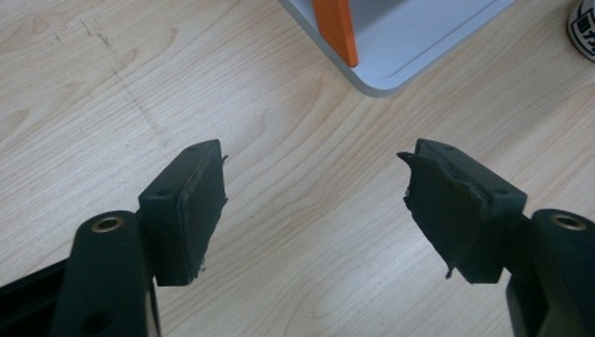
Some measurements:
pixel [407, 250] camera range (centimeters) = 20.4
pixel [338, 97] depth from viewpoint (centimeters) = 22.9
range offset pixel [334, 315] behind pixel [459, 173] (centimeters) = 10.6
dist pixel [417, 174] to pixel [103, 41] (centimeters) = 24.4
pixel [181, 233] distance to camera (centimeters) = 7.5
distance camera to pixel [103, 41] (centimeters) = 22.7
